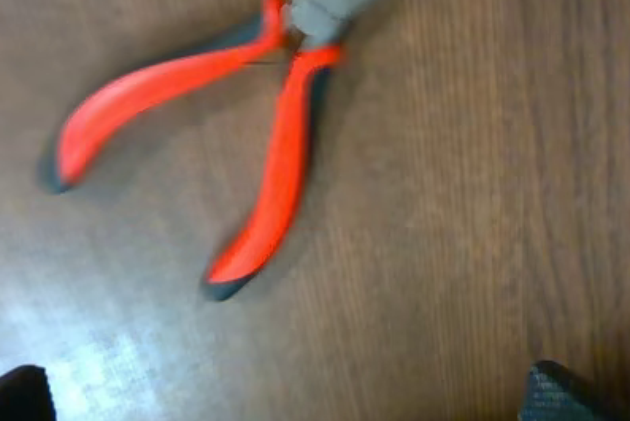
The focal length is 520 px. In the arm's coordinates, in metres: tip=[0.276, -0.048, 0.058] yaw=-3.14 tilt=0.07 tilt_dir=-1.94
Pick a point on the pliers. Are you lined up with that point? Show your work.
Pliers: pixel (305, 24)
Going straight down, the gripper lands at: (282, 248)
Offset right in the picture ~ 0.006 m
Offset up in the picture ~ 0.062 m
Picture right, in the arm's axes = (cos(yaw), sin(yaw)) = (cos(-3.14), sin(-3.14)) = (-1.000, -0.002)
Picture up, in the arm's axes = (-sin(yaw), cos(yaw)) = (0.002, -1.000)
Move = offset right * picture right + offset up * picture up = 0.006 * (-1.000, -0.002) + 0.062 * (0.002, -1.000) = (-0.006, -0.062) m
New position = tip + move = (0.276, -0.048) + (-0.006, -0.062) = (0.270, -0.110) m
Distance to move = sqrt((-0.006)**2 + (-0.062)**2) = 0.062 m
Lined up (within 0.02 m)? 0.062 >= 0.02, so no
